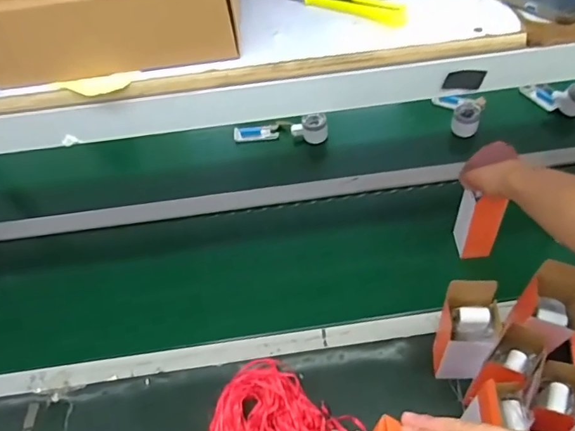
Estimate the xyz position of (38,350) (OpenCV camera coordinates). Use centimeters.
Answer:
(-49.3, 27.1, 97.4)

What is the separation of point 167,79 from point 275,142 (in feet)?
2.454

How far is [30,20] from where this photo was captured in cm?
39.2

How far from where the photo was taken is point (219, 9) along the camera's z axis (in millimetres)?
385

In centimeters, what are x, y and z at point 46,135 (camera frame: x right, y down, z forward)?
(-21.3, -7.1, 44.6)

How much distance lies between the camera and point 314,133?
1125mm

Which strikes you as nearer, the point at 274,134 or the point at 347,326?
the point at 347,326

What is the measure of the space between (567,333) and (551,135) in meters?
0.688

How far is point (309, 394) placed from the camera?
0.766 metres

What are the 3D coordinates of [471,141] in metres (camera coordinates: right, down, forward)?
(0.449, -0.181, 1.119)

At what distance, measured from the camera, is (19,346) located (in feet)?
3.187

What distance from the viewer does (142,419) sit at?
0.778 metres

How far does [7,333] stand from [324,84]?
85.8cm

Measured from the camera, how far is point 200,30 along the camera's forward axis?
1.316ft

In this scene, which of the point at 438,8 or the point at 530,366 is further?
the point at 530,366

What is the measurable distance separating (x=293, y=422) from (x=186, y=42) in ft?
1.901

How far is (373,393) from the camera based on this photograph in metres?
0.757

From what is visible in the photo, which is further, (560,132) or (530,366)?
(560,132)

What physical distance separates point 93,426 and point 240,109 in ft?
2.031

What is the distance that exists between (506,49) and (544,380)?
430 millimetres

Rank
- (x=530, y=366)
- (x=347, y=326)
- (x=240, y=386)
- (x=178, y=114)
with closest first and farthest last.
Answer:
1. (x=178, y=114)
2. (x=530, y=366)
3. (x=240, y=386)
4. (x=347, y=326)

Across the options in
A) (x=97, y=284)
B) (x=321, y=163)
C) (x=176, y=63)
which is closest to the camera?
(x=176, y=63)

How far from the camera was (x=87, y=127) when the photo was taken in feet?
1.484
